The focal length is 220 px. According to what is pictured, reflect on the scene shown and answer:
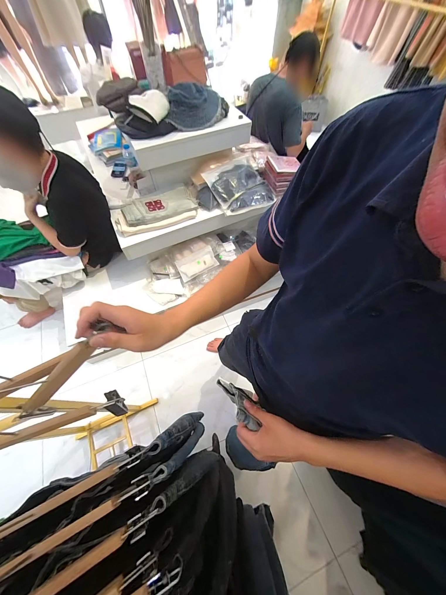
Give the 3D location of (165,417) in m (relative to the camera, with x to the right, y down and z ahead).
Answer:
(-0.320, 0.670, 1.214)

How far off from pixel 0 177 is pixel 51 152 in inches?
10.20

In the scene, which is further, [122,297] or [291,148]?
[291,148]

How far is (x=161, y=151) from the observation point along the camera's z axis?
105.3 centimetres

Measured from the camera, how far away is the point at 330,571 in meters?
0.91

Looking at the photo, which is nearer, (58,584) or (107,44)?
(58,584)

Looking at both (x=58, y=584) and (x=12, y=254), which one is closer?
(x=58, y=584)

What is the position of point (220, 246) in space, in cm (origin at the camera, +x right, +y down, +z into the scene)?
(-1.3, -30.9, 132.8)

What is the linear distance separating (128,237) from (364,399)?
1.15 meters

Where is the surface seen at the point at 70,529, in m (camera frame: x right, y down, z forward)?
(-0.199, 0.302, 0.283)

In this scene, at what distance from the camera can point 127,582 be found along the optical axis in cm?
27.7

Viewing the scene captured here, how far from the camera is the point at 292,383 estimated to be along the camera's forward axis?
0.37 meters

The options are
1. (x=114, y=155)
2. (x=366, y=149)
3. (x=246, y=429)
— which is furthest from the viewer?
(x=114, y=155)

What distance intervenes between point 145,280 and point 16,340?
93.7 cm

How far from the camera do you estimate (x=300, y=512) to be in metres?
1.02

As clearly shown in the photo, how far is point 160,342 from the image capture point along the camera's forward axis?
1.129ft

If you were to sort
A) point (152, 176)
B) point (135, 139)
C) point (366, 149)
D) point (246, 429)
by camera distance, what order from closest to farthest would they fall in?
point (366, 149)
point (246, 429)
point (135, 139)
point (152, 176)

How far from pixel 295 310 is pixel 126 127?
3.976 ft

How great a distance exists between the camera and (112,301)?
126.7 centimetres

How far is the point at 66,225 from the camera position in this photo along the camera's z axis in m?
1.07

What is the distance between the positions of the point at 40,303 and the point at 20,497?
0.98 meters

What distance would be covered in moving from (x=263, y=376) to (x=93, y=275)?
128.8cm

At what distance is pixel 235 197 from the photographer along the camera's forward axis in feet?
3.92
